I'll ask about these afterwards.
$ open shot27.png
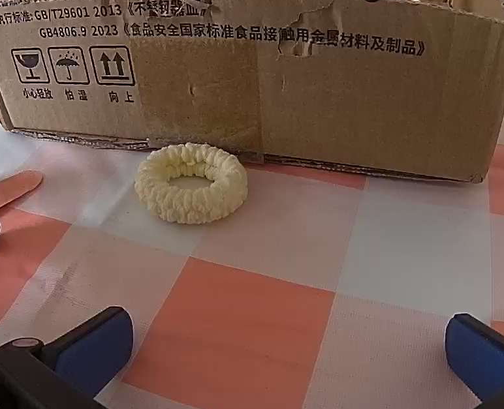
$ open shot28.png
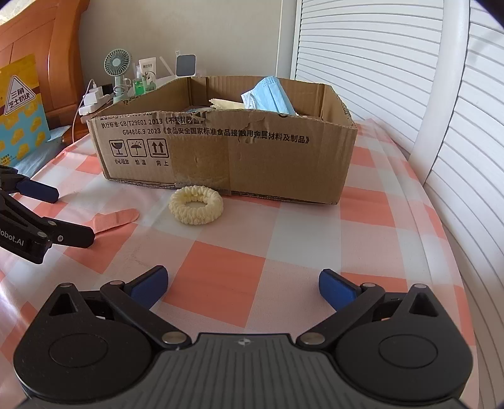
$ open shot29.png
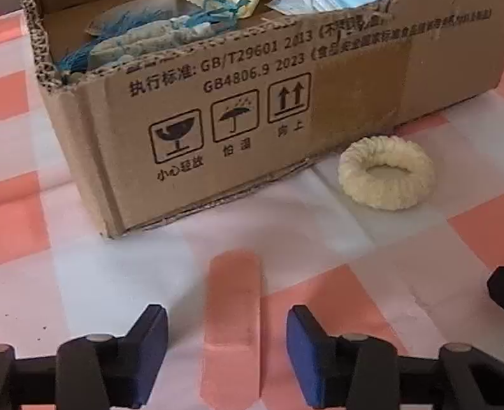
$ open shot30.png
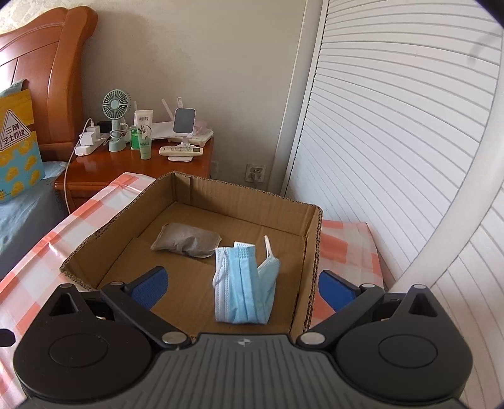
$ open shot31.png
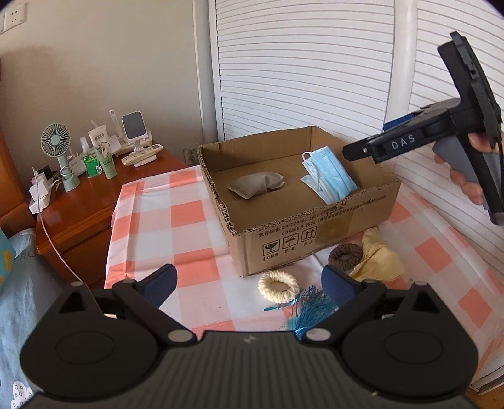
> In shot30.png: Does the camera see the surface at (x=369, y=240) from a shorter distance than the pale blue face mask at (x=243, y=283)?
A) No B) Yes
A)
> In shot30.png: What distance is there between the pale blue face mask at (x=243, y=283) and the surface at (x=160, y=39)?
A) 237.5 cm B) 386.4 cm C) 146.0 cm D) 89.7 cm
D)
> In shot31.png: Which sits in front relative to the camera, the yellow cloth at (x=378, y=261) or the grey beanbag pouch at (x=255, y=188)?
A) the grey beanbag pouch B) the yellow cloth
B)
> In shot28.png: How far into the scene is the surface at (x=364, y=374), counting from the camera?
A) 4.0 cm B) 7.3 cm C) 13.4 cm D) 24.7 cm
A)
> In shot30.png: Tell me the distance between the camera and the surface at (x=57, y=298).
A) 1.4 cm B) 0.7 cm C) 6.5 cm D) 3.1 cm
C)
